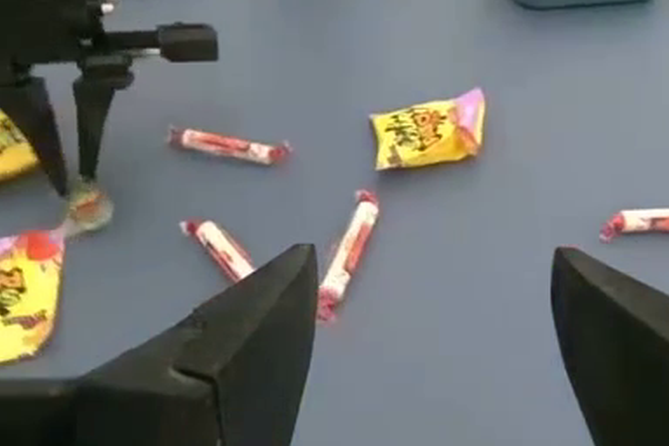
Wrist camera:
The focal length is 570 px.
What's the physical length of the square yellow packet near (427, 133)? Around 6.9 cm.
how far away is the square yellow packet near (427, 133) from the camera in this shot Around 35.7 cm.
